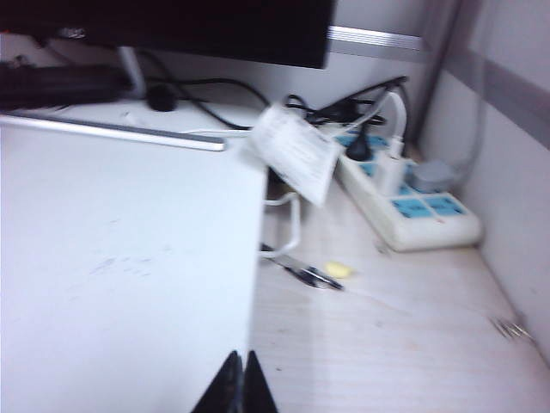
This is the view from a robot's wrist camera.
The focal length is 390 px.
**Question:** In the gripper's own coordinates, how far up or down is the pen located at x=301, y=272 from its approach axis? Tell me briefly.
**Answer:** Go 6.3 in down.

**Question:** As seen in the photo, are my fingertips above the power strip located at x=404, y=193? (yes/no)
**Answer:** No.

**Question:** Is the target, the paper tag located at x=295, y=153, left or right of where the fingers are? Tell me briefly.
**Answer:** Confirmed: right.

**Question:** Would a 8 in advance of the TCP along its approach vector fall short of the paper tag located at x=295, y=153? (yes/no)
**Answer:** yes

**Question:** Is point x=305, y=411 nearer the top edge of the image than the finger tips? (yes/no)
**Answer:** No.

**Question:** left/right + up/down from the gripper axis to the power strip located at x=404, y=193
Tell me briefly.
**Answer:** The gripper should go 5.5 in right and 5.3 in down.

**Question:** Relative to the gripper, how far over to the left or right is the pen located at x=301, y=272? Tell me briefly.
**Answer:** Close to 0.9 in right.

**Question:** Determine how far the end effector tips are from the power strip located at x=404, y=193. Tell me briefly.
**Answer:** 14.6 in away.

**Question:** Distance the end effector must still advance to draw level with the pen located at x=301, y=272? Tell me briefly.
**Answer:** Still 8.4 in.

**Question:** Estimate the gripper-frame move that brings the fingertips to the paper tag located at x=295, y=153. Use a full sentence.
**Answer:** The gripper should go 0.7 in right, 3.9 in down and 13.5 in forward.

